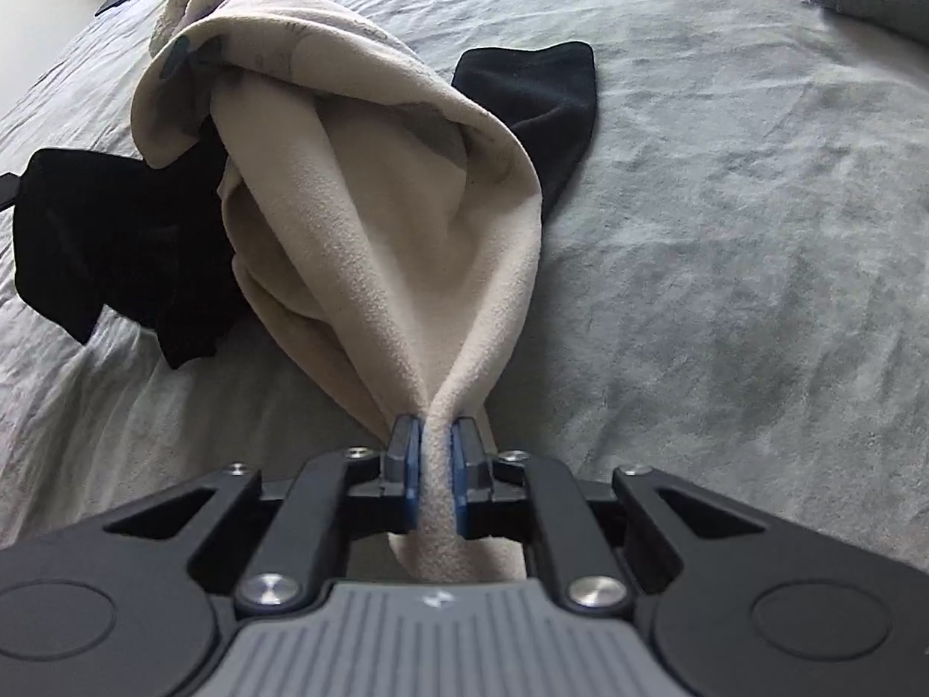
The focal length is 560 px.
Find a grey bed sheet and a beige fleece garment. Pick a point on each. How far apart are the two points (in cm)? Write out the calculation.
Grey bed sheet: pixel (781, 296), depth ≈ 19.3 cm
Beige fleece garment: pixel (382, 204), depth ≈ 17.4 cm
Difference in the image plane ≈ 15.9 cm
Depth difference = 19.3 - 17.4 = 1.9 cm
Straight-line distance = √(difference in the image plane² + depth difference²) = √(15.9² + 1.9²) = 16.0 cm
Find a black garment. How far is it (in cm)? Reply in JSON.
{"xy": [115, 232], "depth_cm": 25.0}
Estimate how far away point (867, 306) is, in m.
0.17
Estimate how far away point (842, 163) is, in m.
0.22
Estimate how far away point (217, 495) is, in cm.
7.7
